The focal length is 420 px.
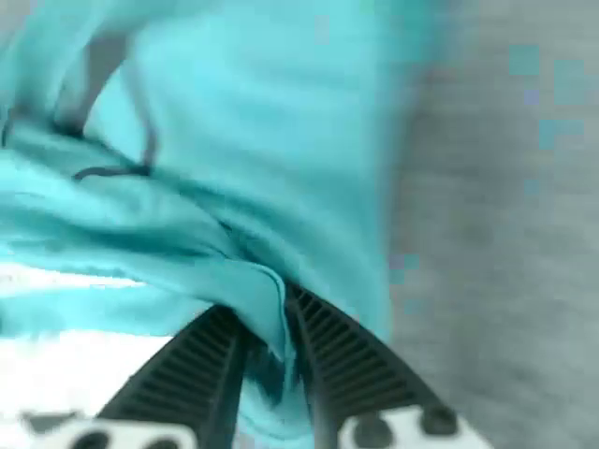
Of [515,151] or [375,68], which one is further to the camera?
[515,151]

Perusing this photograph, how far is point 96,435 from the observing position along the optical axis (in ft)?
0.24

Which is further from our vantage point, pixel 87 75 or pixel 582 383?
pixel 582 383

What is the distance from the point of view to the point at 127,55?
20.1 centimetres

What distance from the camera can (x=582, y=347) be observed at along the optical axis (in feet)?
0.77

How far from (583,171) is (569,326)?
3.32 inches

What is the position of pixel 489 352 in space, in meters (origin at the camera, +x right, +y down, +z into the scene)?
(0.104, 0.069, 0.233)

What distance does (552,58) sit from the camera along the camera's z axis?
21.5 centimetres

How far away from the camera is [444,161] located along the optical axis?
22.1 centimetres

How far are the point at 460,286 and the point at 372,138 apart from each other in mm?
95

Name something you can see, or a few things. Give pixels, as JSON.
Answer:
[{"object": "teal shirt", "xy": [263, 140]}]

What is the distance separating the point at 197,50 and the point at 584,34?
0.19 metres

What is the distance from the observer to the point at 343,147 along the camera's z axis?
20.0 cm

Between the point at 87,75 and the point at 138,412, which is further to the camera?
the point at 87,75

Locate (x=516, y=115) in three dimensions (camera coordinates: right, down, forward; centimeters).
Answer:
(11.2, -5.7, 21.9)

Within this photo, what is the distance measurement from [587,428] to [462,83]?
20.5 centimetres

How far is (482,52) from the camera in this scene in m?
0.21

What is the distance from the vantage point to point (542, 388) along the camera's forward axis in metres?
0.23
